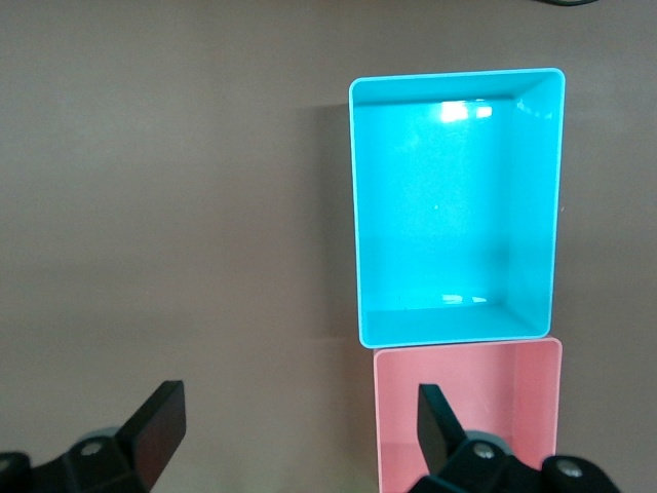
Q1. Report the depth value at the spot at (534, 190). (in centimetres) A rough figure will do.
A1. 50

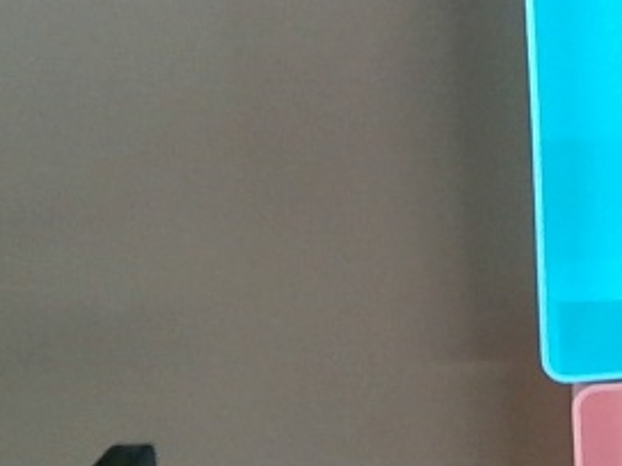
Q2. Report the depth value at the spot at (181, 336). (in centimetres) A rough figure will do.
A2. 63

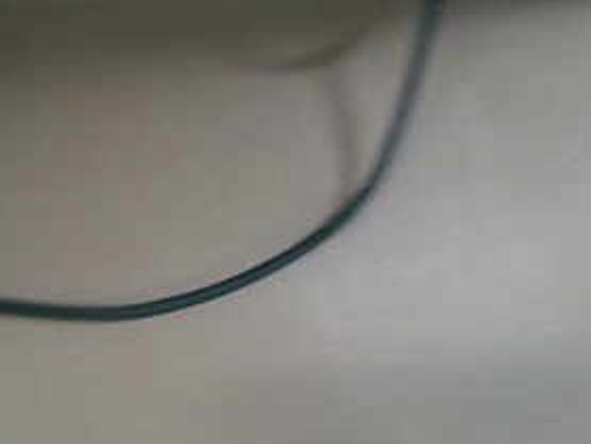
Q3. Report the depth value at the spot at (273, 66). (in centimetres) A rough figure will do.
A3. 29

